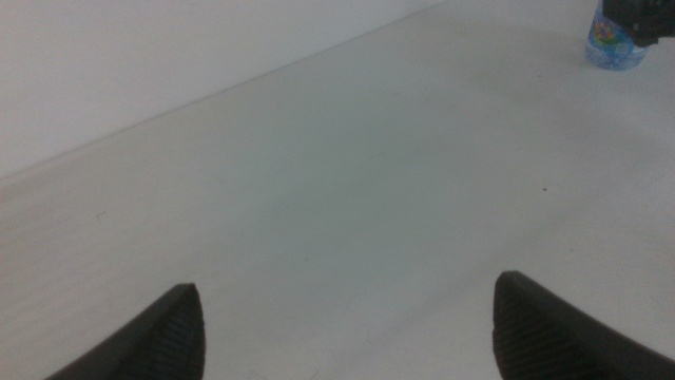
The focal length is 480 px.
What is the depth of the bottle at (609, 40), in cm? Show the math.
Real size ≈ 5.7 cm
Endpoints: (588, 60), (622, 28)
Apparent size = √((622 - 588)² + (60 - 28)²) = 47 px
Distance = focal length · real size / apparent size = 480 · 5.7 / 47 = 58.2 cm
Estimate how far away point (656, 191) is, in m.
0.425
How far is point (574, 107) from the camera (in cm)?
52.2
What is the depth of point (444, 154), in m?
0.490
